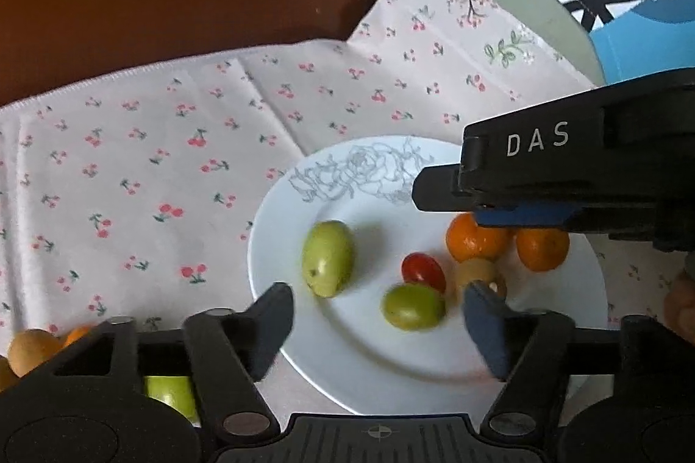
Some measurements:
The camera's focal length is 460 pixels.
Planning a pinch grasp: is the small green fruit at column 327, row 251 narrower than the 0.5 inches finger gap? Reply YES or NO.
NO

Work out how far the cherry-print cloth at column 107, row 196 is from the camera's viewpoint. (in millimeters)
about 247 millimeters

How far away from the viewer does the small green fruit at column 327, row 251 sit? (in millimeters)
about 222 millimeters

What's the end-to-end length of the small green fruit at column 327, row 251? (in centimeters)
about 3.9 centimeters

